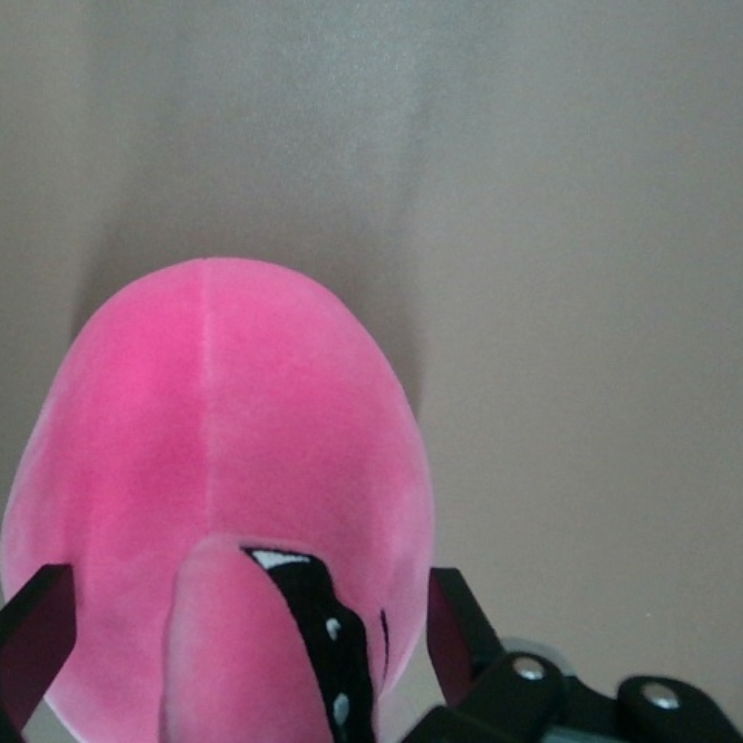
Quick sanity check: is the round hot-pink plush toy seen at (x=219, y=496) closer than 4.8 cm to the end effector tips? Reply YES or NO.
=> YES
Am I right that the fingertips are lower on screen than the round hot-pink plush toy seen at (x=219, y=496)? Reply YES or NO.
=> YES
